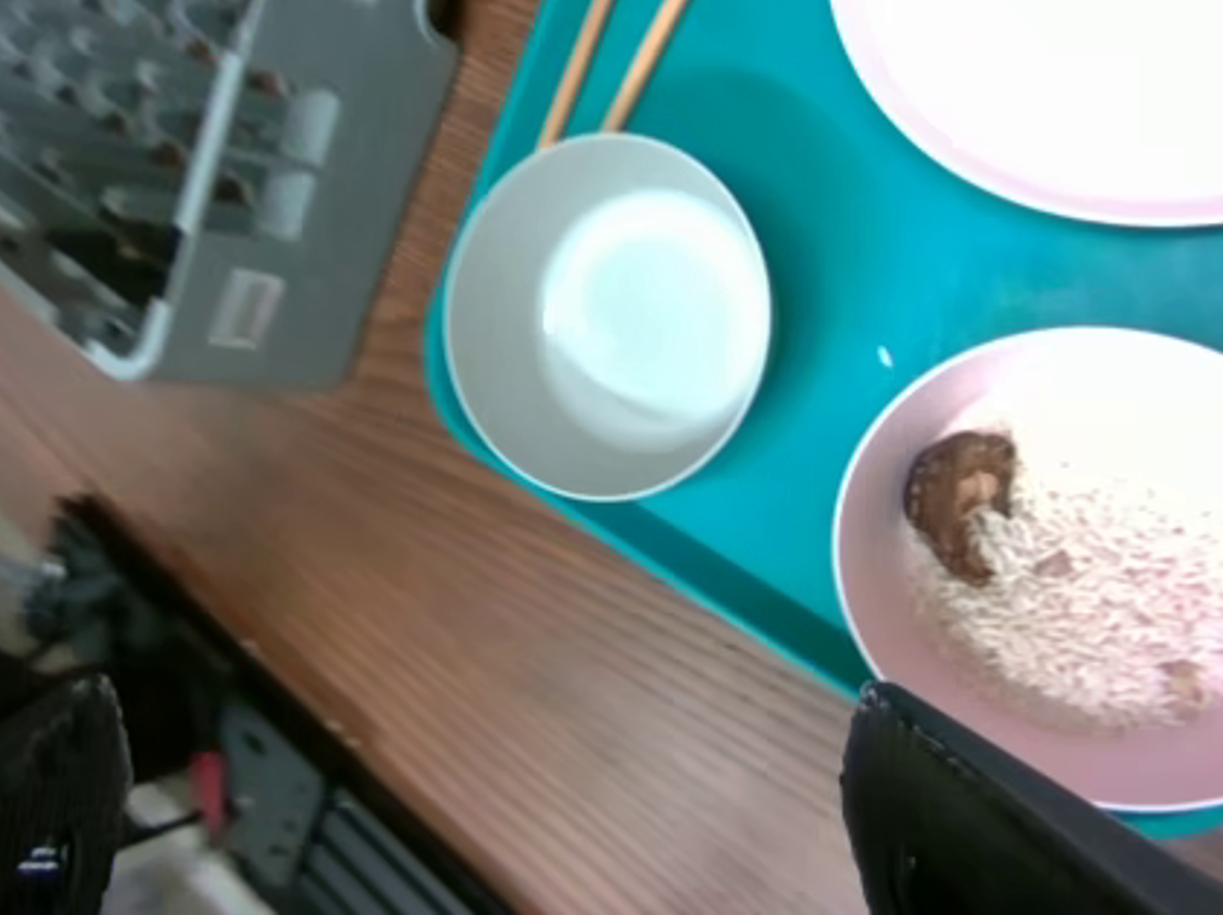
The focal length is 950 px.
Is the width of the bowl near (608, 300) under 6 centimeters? no
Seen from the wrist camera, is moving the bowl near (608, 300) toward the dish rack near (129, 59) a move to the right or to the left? left
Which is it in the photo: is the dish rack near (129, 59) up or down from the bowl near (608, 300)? up
